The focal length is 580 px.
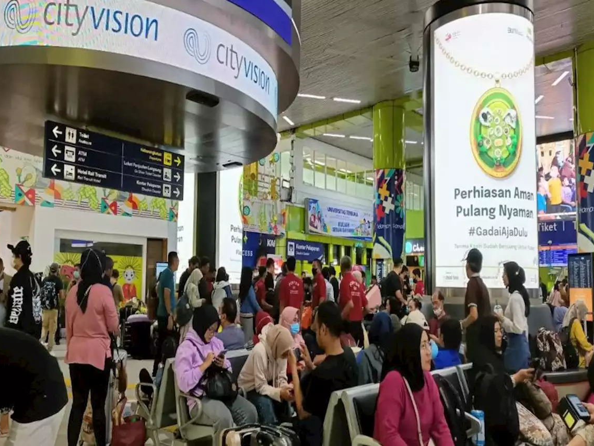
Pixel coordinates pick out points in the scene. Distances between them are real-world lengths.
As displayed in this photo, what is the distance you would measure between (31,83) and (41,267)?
28.6ft

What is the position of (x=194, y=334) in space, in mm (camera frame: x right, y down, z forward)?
(-723, 786, 4101)

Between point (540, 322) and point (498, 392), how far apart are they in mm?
3403

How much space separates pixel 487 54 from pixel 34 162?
398 inches

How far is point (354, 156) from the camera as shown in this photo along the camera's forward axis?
26.5m

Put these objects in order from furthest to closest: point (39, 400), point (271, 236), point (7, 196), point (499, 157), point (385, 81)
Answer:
1. point (271, 236)
2. point (385, 81)
3. point (7, 196)
4. point (499, 157)
5. point (39, 400)

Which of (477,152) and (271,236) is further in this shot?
(271,236)

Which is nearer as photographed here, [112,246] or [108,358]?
[108,358]

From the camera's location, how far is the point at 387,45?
1223cm

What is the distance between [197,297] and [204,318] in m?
3.79

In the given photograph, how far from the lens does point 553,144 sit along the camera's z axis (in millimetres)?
20015

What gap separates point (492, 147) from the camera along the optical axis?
6488mm

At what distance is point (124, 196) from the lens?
1433cm

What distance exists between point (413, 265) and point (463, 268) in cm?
1600

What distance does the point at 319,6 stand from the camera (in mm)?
10412

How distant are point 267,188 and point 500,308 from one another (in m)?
15.2

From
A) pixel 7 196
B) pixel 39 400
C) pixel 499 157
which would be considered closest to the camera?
pixel 39 400

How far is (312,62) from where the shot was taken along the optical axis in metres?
13.0

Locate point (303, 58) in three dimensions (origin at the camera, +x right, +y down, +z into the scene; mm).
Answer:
(149, -3619, 12839)

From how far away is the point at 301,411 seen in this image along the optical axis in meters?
3.45

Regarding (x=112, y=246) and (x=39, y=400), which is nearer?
(x=39, y=400)

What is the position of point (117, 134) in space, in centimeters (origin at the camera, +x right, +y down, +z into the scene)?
(-198, -97, 637)

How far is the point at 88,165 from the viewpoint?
19.4 ft
